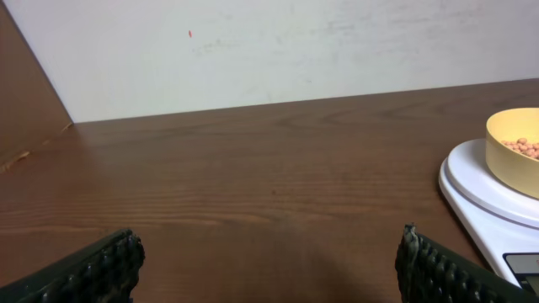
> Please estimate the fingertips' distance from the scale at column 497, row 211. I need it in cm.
26.5
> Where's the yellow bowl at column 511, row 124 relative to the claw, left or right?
right
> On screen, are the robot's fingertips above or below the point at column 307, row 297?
above
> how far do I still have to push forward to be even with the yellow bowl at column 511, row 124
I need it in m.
0.216
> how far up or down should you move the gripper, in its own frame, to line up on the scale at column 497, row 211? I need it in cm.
8.9 down
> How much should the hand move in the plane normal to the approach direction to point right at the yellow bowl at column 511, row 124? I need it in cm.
26.9 right, 3.4 down
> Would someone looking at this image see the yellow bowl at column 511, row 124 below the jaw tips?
no
